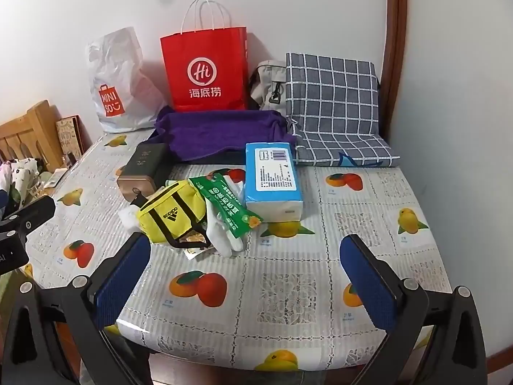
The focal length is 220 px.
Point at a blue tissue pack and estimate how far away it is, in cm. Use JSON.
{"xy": [272, 186], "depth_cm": 35.4}
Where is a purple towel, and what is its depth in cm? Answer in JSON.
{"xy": [193, 135], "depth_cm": 59.5}
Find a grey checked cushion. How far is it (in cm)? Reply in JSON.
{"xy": [330, 94], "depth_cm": 53.2}
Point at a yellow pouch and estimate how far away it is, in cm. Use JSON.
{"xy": [175, 211], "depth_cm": 33.4}
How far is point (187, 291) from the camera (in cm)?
27.5
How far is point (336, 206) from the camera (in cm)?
38.5
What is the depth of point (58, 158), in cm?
83.0
